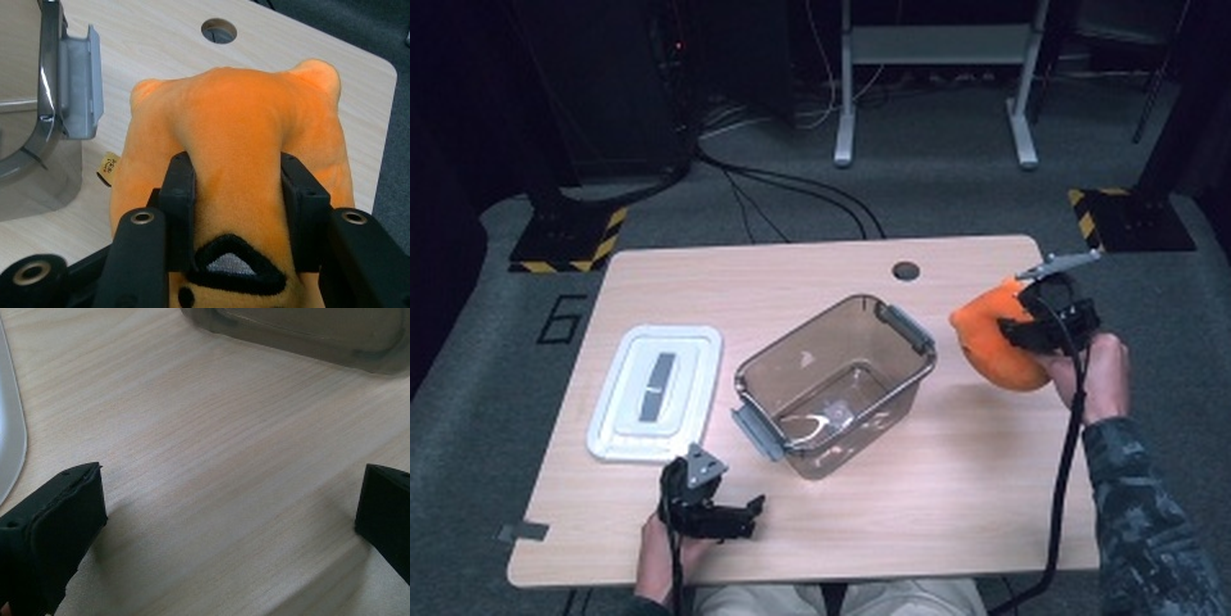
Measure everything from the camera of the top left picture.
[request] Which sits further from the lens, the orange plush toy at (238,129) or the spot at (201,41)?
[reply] The spot at (201,41).
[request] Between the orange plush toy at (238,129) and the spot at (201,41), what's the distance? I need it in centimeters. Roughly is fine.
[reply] 32 centimeters.
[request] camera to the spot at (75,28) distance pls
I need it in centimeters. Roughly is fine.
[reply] 35 centimeters.
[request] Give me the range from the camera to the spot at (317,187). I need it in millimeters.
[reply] 75 millimeters.
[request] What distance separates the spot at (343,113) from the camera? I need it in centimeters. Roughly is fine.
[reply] 35 centimeters.
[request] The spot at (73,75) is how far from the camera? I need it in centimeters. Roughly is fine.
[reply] 20 centimeters.
